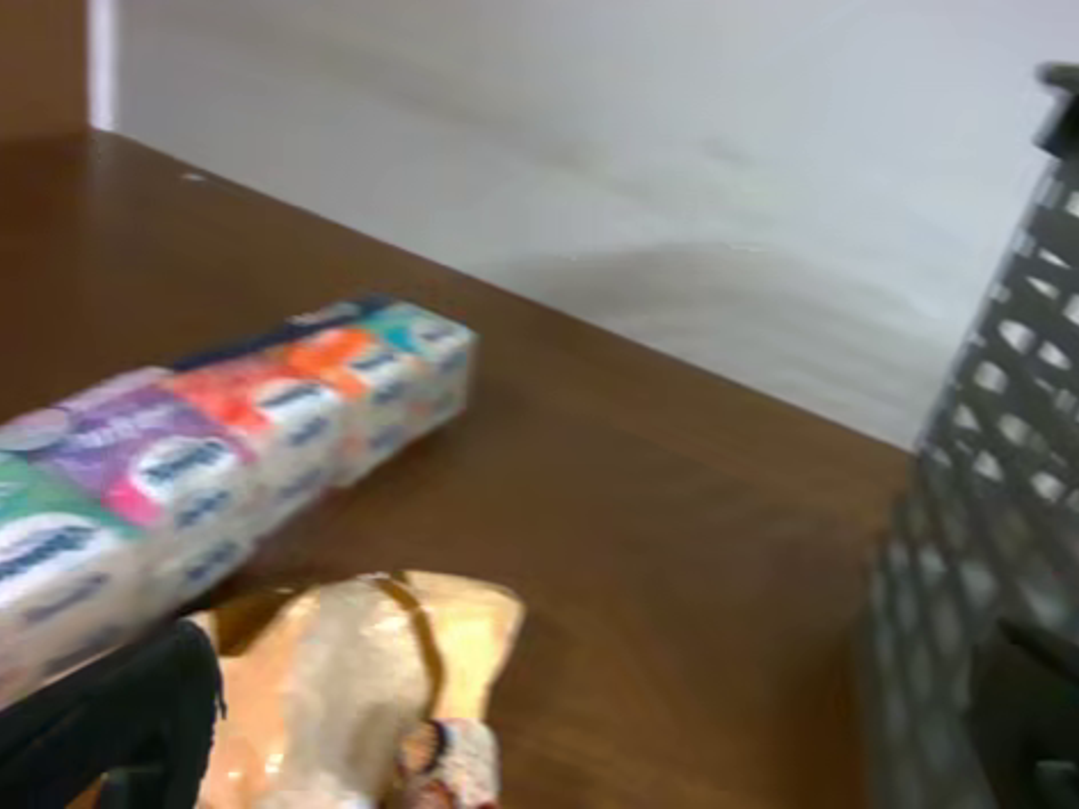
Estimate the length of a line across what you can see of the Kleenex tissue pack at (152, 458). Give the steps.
Real size ≈ 8.4 cm
Edges: (110, 379), (218, 580)
Size in pixels = √((218 - 110)² + (580 - 379)²) = 228 px
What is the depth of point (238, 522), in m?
0.283
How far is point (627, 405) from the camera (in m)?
0.537
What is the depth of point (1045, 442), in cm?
24.0
